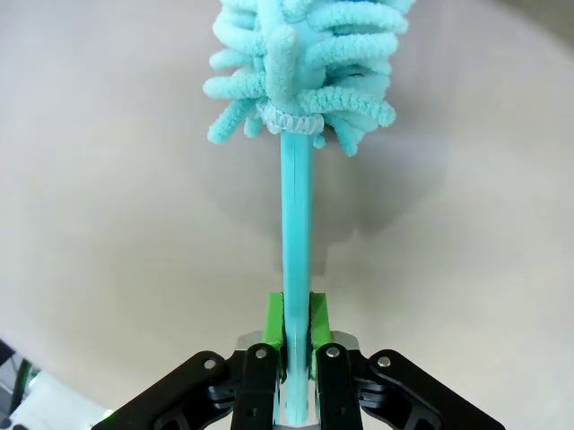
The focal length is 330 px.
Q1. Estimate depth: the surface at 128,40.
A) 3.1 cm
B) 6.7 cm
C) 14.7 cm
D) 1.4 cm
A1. C

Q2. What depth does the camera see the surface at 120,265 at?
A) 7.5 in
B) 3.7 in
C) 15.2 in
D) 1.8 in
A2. A

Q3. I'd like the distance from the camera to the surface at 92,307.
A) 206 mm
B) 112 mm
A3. A

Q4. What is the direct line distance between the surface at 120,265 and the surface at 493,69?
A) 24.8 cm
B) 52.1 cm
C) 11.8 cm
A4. A

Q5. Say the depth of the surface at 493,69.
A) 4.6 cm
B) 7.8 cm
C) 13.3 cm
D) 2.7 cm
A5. C

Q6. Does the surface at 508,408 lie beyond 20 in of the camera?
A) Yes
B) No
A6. B

